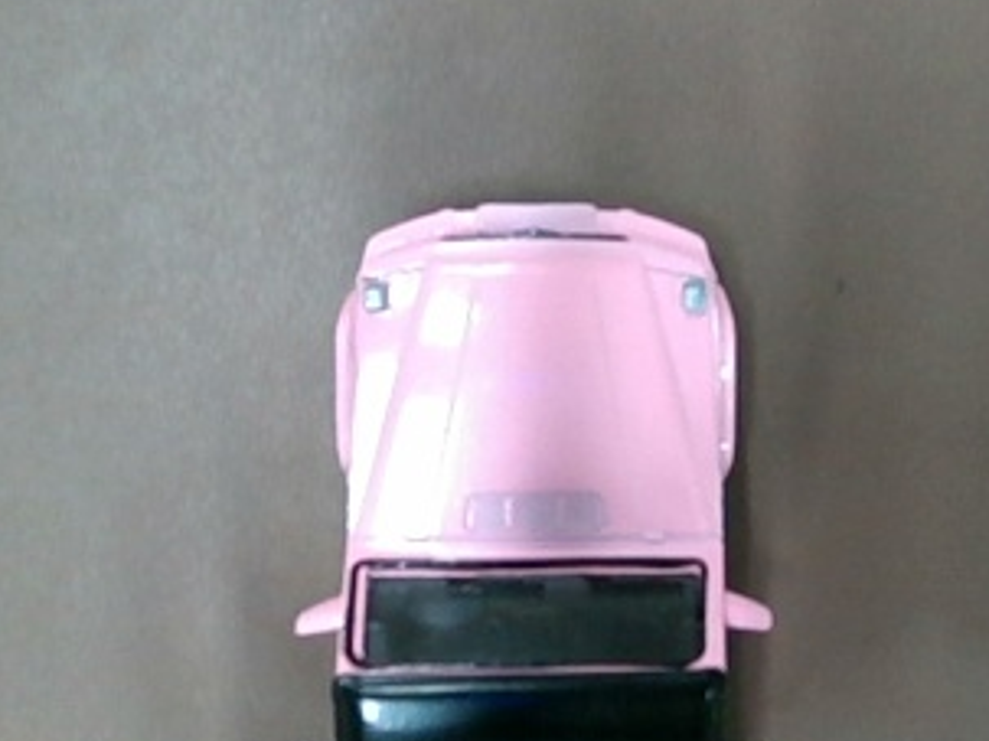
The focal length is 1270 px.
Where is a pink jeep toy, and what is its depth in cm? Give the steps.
Pixel: (540, 354)
Edge pixels: (525, 206), (534, 669)
Span in the image = √((534 − 525)² + (669 − 206)²) = 463 px
Physical span ≈ 5.6 cm
Distance from the camera = focal length × physical span / span in the image = 1270 × 5.6 / 463 = 15.4 cm
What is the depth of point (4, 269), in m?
0.18
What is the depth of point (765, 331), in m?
0.18
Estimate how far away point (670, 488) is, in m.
0.15
